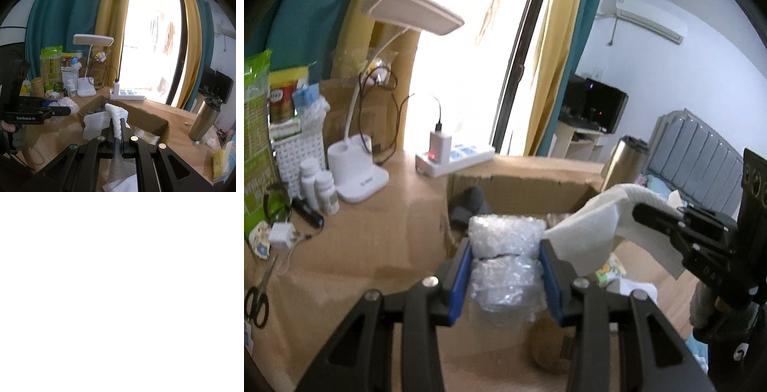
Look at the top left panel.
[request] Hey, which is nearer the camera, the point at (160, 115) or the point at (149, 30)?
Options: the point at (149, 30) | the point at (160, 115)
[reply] the point at (160, 115)
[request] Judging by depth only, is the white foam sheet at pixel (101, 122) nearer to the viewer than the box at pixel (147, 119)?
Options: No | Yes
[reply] Yes
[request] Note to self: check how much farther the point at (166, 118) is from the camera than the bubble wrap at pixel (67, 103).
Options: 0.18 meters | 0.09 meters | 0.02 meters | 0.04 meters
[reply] 0.18 meters
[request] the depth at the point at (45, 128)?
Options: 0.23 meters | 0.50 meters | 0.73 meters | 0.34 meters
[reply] 0.23 meters
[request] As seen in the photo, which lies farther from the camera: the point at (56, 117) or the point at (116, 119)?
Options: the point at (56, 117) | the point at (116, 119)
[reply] the point at (56, 117)
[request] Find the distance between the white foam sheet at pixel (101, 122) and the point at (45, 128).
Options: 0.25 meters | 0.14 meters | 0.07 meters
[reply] 0.25 meters
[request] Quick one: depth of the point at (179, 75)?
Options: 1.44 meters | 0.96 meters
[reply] 0.96 meters
